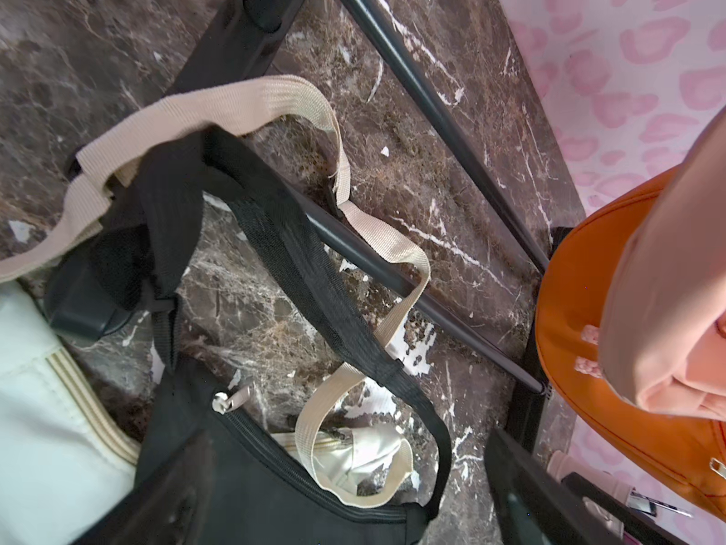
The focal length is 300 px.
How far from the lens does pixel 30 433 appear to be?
14.1 centimetres

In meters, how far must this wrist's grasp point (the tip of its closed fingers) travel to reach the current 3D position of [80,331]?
0.14

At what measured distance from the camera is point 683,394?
0.647 ft

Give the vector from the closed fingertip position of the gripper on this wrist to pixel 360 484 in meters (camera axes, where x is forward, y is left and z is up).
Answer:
(0.170, -0.003, -0.122)

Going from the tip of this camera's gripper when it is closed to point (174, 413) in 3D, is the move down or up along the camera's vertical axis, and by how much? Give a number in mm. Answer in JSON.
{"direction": "down", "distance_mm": 32}

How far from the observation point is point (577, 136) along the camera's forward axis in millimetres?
565

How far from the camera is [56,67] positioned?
0.15 metres

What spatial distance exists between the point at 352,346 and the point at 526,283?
1.252 feet

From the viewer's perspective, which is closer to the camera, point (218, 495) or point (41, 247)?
point (41, 247)

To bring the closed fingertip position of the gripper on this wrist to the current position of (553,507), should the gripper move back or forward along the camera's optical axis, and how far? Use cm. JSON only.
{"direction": "back", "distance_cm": 2.7}

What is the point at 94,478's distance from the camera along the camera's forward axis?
6.20 inches

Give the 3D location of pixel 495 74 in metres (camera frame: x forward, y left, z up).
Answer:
(0.405, -0.171, 0.241)

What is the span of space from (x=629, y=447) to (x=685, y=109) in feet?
1.52

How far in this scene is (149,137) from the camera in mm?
137

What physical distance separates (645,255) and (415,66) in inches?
8.34

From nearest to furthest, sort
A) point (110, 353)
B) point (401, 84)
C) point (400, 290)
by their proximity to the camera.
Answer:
point (110, 353), point (400, 290), point (401, 84)

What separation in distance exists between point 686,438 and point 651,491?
1.712 ft

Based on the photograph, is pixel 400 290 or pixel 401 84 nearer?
pixel 400 290

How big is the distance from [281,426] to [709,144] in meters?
0.30

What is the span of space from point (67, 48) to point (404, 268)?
248 mm

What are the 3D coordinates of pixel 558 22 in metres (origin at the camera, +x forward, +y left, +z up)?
(0.435, -0.270, 0.323)

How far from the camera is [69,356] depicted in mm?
156

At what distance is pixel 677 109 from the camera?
471 millimetres

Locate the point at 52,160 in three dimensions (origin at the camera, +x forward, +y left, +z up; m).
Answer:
(0.149, 0.161, 0.055)

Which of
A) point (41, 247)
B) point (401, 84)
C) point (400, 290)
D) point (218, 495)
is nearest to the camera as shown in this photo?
point (41, 247)

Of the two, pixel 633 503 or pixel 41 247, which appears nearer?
pixel 41 247

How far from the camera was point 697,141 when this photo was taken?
0.17 metres
